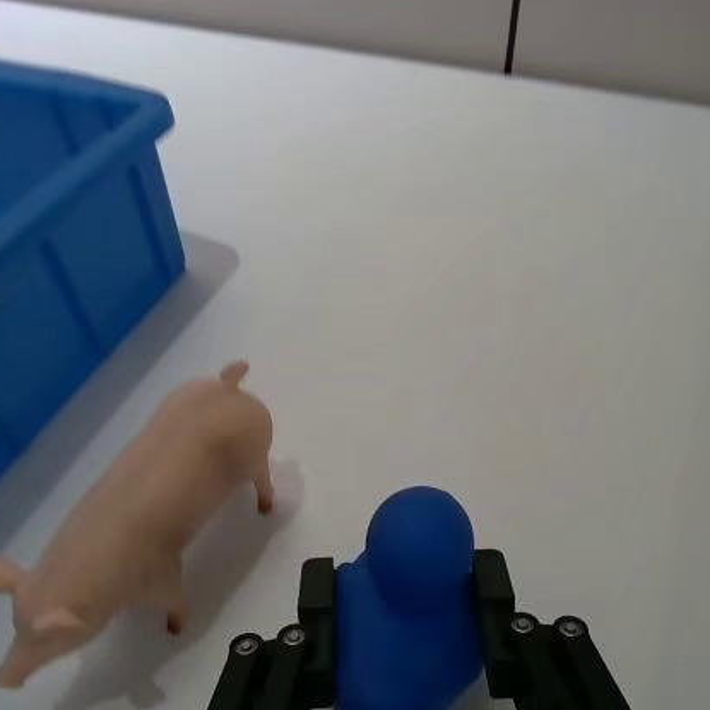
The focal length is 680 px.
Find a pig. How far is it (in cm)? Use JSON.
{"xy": [144, 517], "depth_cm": 16.1}
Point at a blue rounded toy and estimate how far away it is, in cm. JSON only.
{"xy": [416, 543], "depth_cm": 15.7}
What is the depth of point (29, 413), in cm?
22.5
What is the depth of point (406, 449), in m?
0.230
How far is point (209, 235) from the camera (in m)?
0.308
